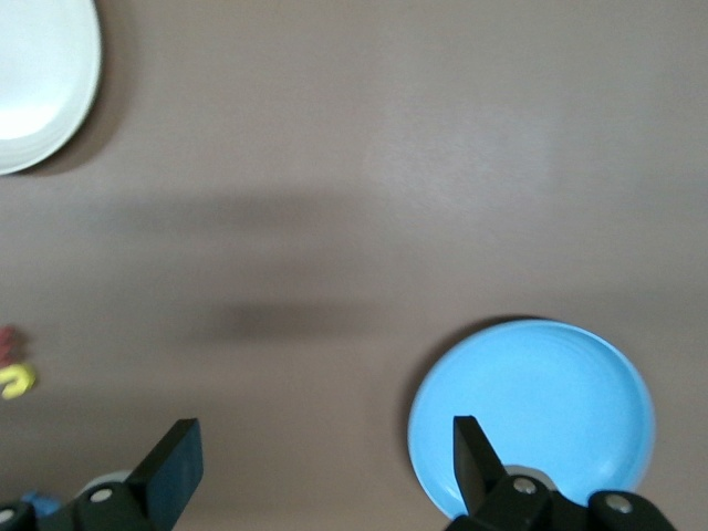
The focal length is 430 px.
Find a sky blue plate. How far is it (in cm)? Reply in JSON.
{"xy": [559, 403], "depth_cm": 36.8}
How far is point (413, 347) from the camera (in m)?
0.367
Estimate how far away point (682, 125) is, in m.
0.329
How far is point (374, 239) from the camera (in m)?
0.352
